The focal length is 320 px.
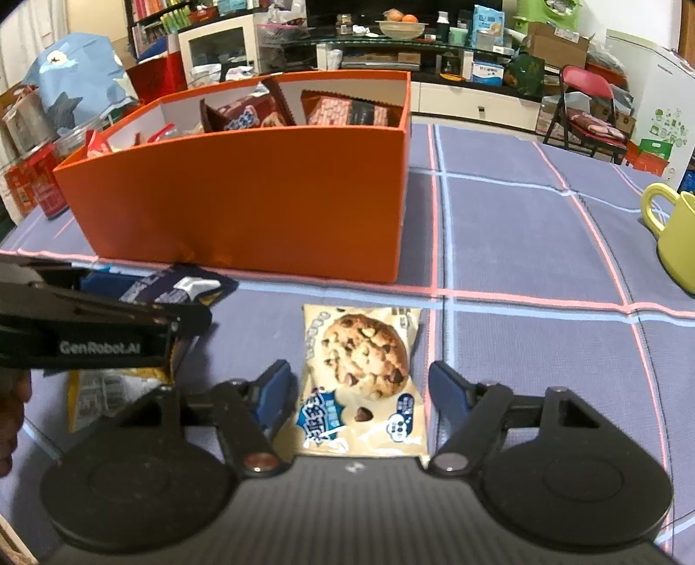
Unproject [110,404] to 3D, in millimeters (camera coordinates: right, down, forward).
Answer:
(-129, 60, 123)

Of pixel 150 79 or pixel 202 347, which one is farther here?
pixel 150 79

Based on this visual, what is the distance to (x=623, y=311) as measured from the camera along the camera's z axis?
0.602 ft

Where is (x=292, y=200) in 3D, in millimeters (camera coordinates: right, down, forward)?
(-35, -47, 166)

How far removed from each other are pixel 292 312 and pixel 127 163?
0.148 metres

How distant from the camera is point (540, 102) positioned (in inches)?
43.79

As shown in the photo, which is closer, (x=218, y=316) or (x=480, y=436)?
(x=480, y=436)

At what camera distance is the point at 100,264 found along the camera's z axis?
23.1 centimetres

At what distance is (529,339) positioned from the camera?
17.4 cm

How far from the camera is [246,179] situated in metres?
0.159

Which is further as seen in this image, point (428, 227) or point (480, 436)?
point (428, 227)

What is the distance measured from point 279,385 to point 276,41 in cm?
172.8

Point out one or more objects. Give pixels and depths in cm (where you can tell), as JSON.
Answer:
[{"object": "yellow packet", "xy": [117, 387], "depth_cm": 12.9}, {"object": "yellow mug", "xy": [677, 235]}, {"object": "purple checked tablecloth", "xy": [521, 226], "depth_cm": 24.8}, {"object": "cookie packet", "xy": [360, 378], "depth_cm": 13.8}]

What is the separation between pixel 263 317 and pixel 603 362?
0.217m

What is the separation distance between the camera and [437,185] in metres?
0.291

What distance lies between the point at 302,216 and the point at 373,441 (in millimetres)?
121

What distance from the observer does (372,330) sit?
0.151 m

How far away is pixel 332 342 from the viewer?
147mm
